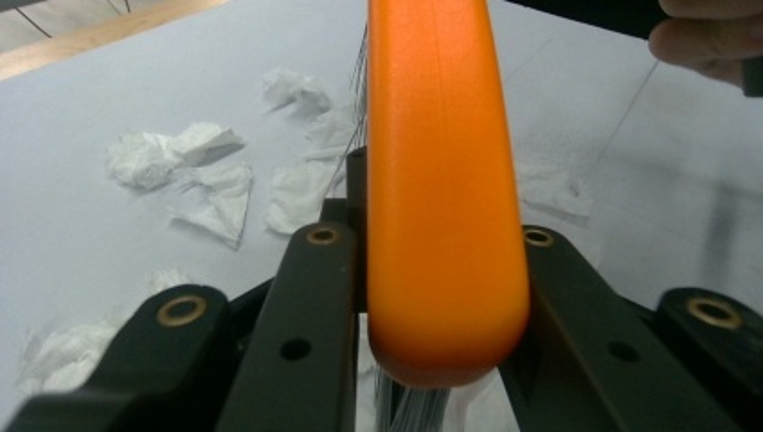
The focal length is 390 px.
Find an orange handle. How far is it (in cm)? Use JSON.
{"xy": [448, 296], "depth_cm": 6.7}
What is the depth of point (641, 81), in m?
0.33
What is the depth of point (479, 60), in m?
0.09
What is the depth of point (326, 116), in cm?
28.2
